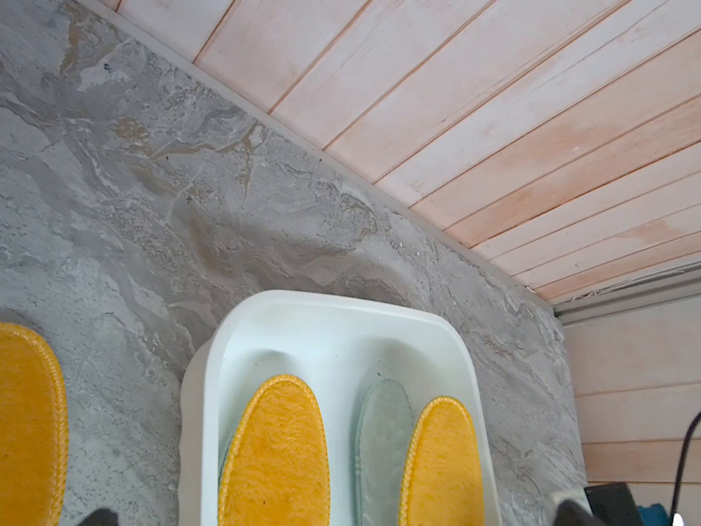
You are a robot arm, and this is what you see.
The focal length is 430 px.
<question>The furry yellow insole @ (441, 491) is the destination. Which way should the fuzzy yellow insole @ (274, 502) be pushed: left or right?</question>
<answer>Right</answer>
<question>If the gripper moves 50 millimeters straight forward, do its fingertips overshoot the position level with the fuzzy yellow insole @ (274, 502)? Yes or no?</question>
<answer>No</answer>
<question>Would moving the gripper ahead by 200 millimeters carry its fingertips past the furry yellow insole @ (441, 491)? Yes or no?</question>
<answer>Yes</answer>
